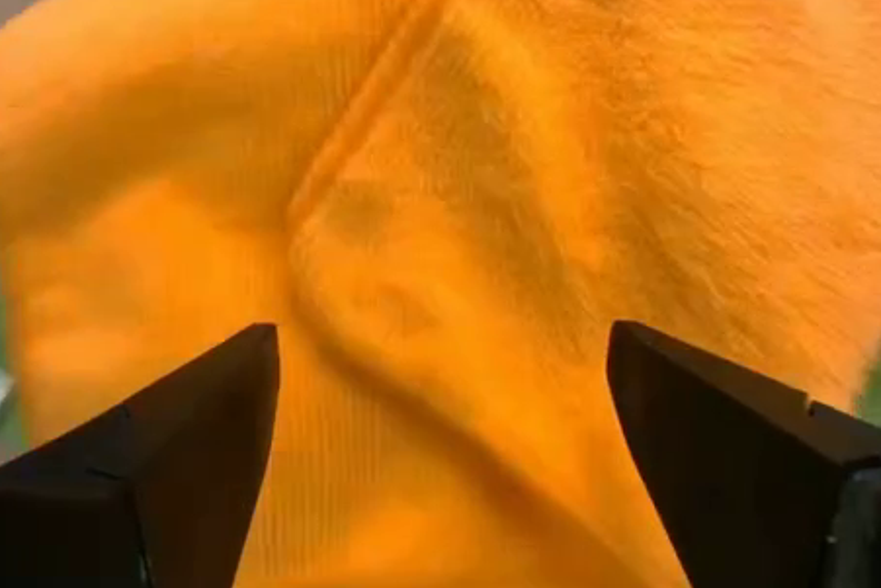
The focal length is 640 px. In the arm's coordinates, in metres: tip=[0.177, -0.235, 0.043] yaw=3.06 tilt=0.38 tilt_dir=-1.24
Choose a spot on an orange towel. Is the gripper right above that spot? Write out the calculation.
Orange towel: at (499, 182)
Going straight down, the gripper lands at: (461, 332)
Offset right in the picture ≈ 0.008 m
Offset up in the picture ≈ 0.030 m
Picture right, in the arm's axes = (cos(yaw), sin(yaw)) = (cos(3.06), sin(3.06)) = (-0.997, 0.082)
Picture up, in the arm's axes = (-sin(yaw), cos(yaw)) = (-0.082, -0.997)
Move = offset right × picture right + offset up × picture up = 0.008 × (-0.997, 0.082) + 0.030 × (-0.082, -0.997) = (-0.010, -0.029) m
Target = tip + move = (0.177, -0.235) + (-0.010, -0.029) = (0.167, -0.264) m
Distance to move = √((-0.010)² + (-0.029)²) = 0.031 m
Lined up (within 0.02 m)? 0.031 ≥ 0.02, so no
